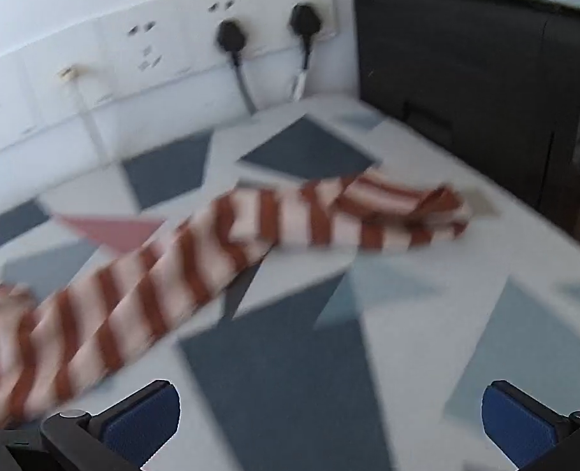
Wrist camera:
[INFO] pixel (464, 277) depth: 28.2 centimetres.
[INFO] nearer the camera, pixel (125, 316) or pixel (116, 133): Pixel (125, 316).
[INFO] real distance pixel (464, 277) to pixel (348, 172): 15.2 centimetres.
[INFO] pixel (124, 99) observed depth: 46.7 centimetres.
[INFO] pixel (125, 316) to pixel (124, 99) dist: 27.8 centimetres.
